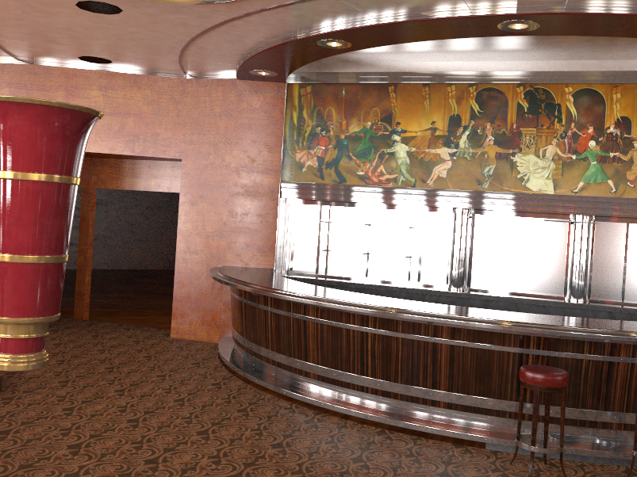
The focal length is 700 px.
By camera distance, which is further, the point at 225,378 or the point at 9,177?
the point at 225,378

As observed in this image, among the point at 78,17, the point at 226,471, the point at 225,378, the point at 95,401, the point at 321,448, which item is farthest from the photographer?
the point at 225,378

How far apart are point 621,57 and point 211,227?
548cm

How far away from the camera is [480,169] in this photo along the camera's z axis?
8.63m

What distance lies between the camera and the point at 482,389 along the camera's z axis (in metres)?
5.79

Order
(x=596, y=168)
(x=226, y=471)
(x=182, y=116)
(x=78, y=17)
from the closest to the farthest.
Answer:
(x=226, y=471) < (x=78, y=17) < (x=596, y=168) < (x=182, y=116)

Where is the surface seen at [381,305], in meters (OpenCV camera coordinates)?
(0.54, 0.57, 6.03)

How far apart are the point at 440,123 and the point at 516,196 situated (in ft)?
4.31

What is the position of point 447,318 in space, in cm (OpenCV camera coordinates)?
(103, 64, 561)

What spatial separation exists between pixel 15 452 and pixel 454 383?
11.1 ft

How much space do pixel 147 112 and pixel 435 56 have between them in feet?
12.9

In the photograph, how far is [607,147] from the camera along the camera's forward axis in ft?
26.8

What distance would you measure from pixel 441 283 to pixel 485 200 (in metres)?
1.21

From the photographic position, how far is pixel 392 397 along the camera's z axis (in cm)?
615

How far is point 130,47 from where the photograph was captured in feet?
26.8

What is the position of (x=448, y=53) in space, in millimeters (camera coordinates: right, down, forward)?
(1541, -2194, 8271)

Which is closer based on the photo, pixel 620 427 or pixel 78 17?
pixel 620 427

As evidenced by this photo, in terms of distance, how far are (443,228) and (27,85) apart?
5.79 metres

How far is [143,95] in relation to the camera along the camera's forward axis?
9525 millimetres

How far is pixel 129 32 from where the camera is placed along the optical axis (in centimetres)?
747

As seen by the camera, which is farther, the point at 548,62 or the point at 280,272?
the point at 280,272

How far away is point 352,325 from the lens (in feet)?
20.7

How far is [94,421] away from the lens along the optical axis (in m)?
5.74
